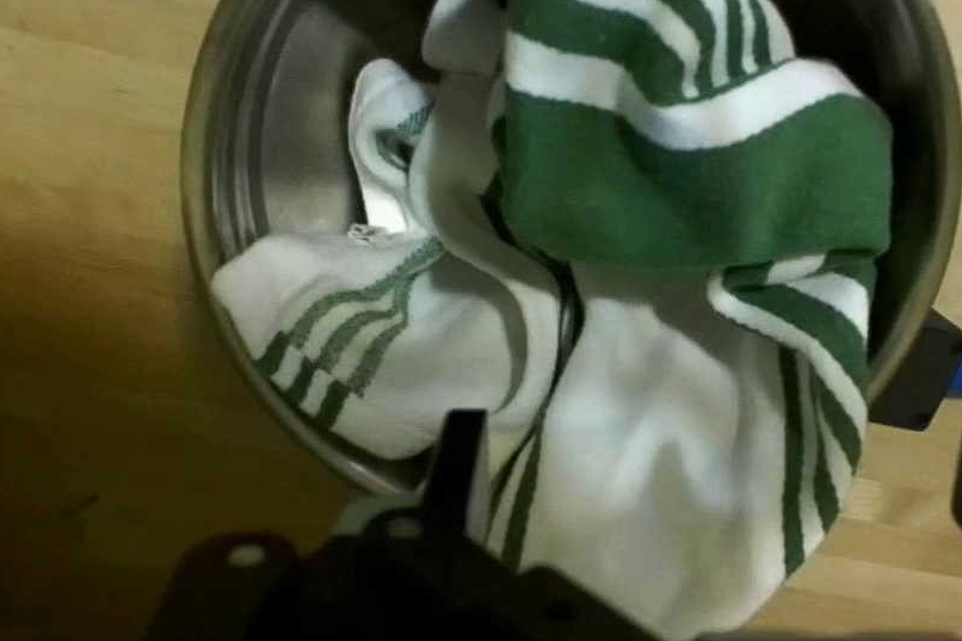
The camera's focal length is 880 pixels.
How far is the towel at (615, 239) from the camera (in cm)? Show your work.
Physical span ≈ 19.9 cm
Endpoints: (372, 63), (864, 420)
Span in the image = sqrt((864 - 372)^2 + (420 - 63)^2) = 608 px
Depth = focal length * physical span / span in the image = 880 * 19.9 / 608 = 28.8 cm
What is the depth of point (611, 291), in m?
0.29
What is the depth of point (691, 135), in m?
0.22
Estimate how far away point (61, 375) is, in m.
0.38
